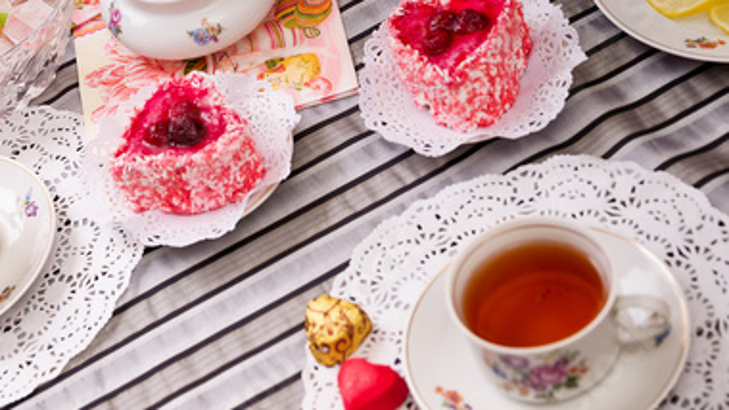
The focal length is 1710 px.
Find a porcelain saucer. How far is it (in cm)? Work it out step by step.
Position in the image: (609, 399)
Opposite edges: (407, 378), (687, 334)
Size in pixels = sqrt((687 - 407)**2 + (378 - 334)**2) = 283 px
Physical size ~ 14.0 cm
Distance = focal length * physical size / size in pixels = 1710 * 14.0 / 283 = 84.6 cm
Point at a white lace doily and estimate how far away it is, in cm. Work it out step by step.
Position in the image: (515, 123)
Opposite edges: (363, 117), (584, 56)
Size in pixels = sqrt((584 - 363)**2 + (117 - 56)**2) = 229 px
Physical size ~ 13.4 cm
Distance = focal length * physical size / size in pixels = 1710 * 13.4 / 229 = 100.1 cm
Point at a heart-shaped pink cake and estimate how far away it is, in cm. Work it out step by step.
Position in the image: (187, 152)
Opposite edges: (114, 177), (248, 129)
Size in pixels = sqrt((248 - 114)**2 + (177 - 129)**2) = 142 px
Physical size ~ 8.1 cm
Distance = focal length * physical size / size in pixels = 1710 * 8.1 / 142 = 97.5 cm
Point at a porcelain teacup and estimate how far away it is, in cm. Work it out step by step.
Position in the image: (547, 309)
Opposite edges: (451, 269), (653, 345)
Size in pixels = sqrt((653 - 451)**2 + (345 - 269)**2) = 216 px
Physical size ~ 10.4 cm
Distance = focal length * physical size / size in pixels = 1710 * 10.4 / 216 = 82.3 cm
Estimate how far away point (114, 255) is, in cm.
100.2
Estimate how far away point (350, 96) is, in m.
1.050
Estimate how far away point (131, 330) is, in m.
0.975
